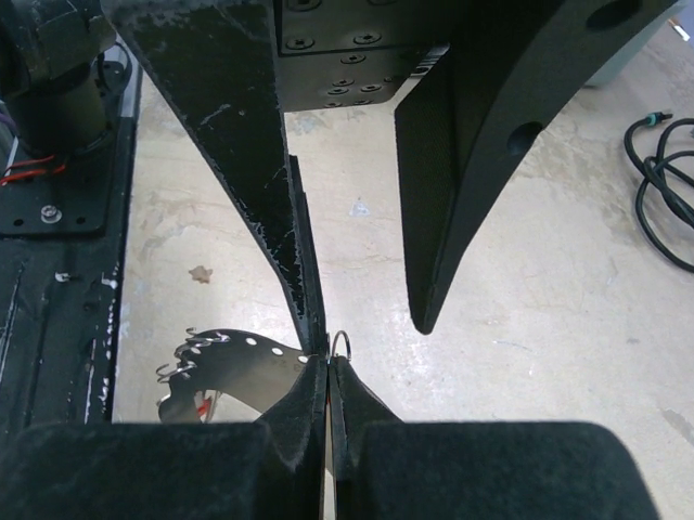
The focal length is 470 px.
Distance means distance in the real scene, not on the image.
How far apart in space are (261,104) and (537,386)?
305mm

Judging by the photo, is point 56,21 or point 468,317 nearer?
point 56,21

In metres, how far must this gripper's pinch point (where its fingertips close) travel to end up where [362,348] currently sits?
0.176

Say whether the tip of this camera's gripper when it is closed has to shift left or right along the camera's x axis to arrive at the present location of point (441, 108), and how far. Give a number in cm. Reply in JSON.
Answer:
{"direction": "right", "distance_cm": 2.8}

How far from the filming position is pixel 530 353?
1.112 feet

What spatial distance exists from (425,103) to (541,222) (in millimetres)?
327

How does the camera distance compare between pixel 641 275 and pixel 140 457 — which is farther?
pixel 641 275

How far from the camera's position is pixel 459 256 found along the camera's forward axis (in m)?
0.129

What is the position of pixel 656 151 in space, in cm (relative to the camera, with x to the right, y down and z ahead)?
(32.3, -11.4, 49.7)

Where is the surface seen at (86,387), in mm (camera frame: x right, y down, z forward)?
(-156, 76, 274)

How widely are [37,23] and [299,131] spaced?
0.708ft

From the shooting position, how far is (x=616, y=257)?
0.406 metres

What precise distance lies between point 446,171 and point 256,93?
0.173ft

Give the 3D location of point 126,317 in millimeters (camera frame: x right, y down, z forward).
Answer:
(-146, 38, 306)

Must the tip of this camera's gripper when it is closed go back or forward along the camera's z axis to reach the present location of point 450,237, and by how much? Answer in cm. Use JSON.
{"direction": "back", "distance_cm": 2.5}

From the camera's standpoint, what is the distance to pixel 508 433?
0.034 meters

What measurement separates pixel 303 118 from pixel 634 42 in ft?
1.161

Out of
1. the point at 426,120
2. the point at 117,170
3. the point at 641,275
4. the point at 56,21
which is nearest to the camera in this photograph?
the point at 426,120

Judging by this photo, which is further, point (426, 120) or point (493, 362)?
point (493, 362)

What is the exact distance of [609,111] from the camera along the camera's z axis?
20.84 inches

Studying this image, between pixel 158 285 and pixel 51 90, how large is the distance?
5.86 inches

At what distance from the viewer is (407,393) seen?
1.007ft

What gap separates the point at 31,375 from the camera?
10.66 inches

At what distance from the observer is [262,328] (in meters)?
0.316

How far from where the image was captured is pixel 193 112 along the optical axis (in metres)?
0.080

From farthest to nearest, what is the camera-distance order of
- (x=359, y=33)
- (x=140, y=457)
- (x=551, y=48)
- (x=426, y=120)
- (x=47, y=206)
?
(x=47, y=206)
(x=426, y=120)
(x=359, y=33)
(x=551, y=48)
(x=140, y=457)

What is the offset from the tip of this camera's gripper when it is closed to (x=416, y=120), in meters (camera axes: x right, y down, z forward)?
(0.025, -0.066, -0.017)
